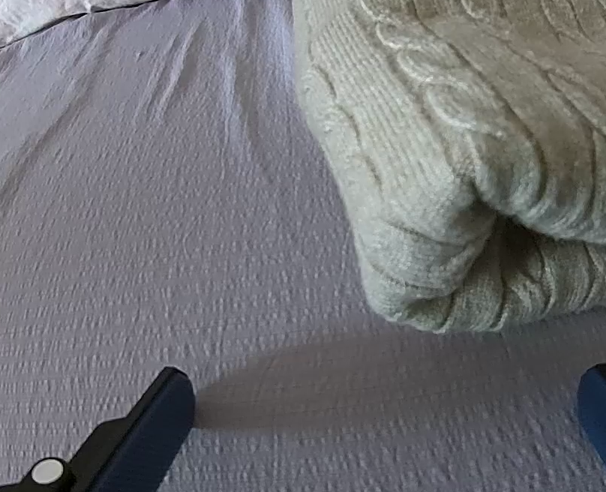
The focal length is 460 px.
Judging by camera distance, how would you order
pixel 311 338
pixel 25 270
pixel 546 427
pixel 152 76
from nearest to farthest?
pixel 546 427
pixel 311 338
pixel 25 270
pixel 152 76

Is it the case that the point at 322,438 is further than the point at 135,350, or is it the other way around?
the point at 135,350

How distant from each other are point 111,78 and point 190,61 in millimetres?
48

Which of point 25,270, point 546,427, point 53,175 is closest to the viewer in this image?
point 546,427

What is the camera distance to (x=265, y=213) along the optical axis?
15.3cm

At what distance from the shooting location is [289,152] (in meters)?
0.171

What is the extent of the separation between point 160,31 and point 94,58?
45 mm

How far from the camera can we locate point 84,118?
0.211 m

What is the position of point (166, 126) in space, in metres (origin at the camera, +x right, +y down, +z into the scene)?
(-0.062, -0.052, 0.194)

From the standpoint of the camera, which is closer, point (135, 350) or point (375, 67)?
point (375, 67)

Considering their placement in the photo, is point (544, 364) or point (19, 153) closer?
point (544, 364)

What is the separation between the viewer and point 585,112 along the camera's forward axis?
76mm

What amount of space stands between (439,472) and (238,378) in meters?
0.057

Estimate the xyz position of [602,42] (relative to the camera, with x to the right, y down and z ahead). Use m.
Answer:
(0.090, -0.065, 0.112)

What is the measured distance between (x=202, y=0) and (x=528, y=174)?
0.285m

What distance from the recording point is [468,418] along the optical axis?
0.103 meters

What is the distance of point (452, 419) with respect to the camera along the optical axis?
0.338 feet

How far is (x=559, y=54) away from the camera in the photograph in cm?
9.9

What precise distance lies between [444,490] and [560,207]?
6.9cm

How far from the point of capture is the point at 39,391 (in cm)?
12.3

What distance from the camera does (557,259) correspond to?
95 millimetres

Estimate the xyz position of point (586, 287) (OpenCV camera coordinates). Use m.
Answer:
(0.068, 0.010, 0.096)

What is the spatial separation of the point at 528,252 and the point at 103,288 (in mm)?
128
